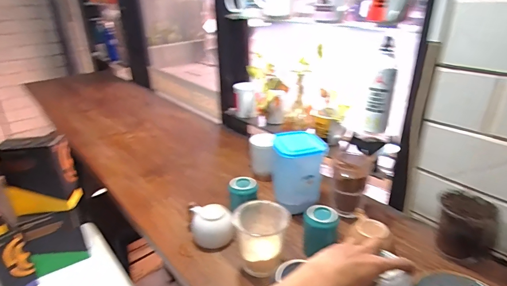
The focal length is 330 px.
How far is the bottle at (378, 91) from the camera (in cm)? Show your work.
Edges: (391, 36), (372, 133)
True size ≈ 21.2 cm
Apparent size = √((391 - 372)² + (133 - 36)²) = 99 px
Distance from the camera = focal length · true size / apparent size = 330 · 21.2 / 99 = 70.7 cm
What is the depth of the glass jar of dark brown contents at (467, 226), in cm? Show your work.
Edges: (462, 190), (462, 263)
True size ≈ 12.7 cm
Apparent size = 263 - 190 = 73 px
Distance from the camera = focal length · true size / apparent size = 330 · 12.7 / 73 = 57.4 cm
